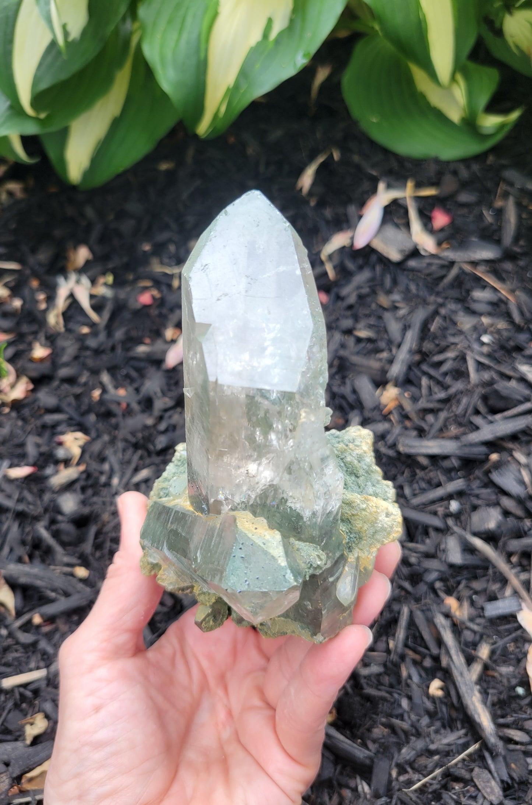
Prompt: Tell me how wide the green leaf @ x=409, y=107 is. Report lengths in inches. Round it.
Response: Roughly 3 in

Prompt: The green leaf @ x=409, y=107 or the clear quartz crystal @ x=257, y=438, farther from camera?
Response: The green leaf

Prompt: For the log: distance between the clear quartz crystal @ x=257, y=438 and the green leaf @ x=409, y=107? Report lengths in inches. Round it.
Response: Roughly 10 in

Prompt: Give an estimate of the overall length of the clear quartz crystal @ x=257, y=438. Report lengths in inches. Round it.
Response: Roughly 6 in

